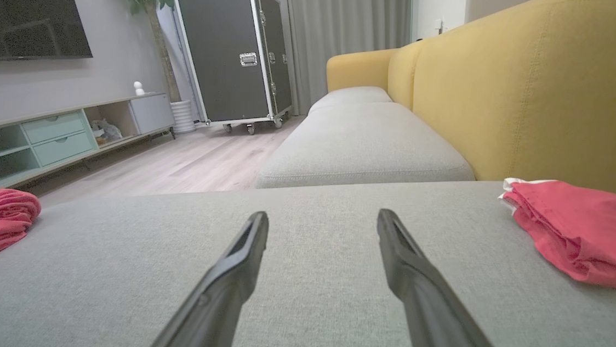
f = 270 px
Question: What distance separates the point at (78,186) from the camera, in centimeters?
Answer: The point at (78,186) is at a depth of 188.8 centimeters.

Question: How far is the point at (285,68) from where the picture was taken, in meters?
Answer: From where the picture was taken, the point at (285,68) is about 3.329 meters away.

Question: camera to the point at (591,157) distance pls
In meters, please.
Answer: From the lens, the point at (591,157) is about 0.506 meters away.

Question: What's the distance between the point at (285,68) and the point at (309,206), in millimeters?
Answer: The actual distance between the point at (285,68) and the point at (309,206) is close to 3205 millimeters.

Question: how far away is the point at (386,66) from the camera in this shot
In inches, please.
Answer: From where the picture was taken, the point at (386,66) is about 103.9 inches away.

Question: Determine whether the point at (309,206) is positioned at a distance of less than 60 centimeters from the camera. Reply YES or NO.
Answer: YES

